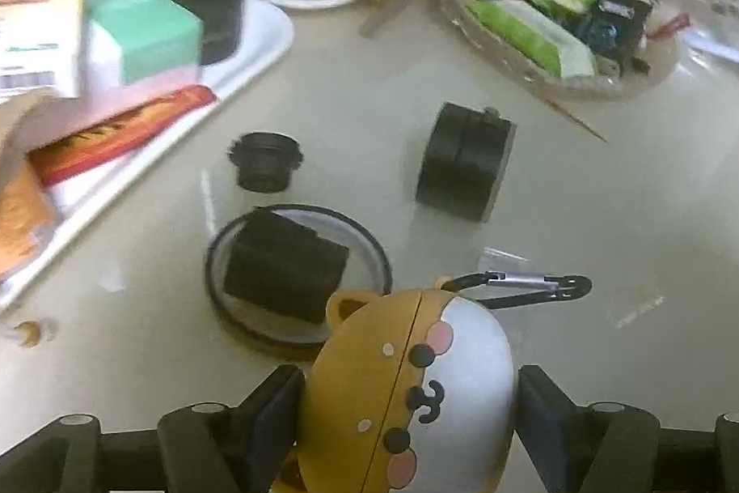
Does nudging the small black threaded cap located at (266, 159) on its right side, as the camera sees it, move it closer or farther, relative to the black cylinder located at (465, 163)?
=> farther
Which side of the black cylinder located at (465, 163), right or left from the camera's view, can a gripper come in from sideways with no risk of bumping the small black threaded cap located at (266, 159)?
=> right
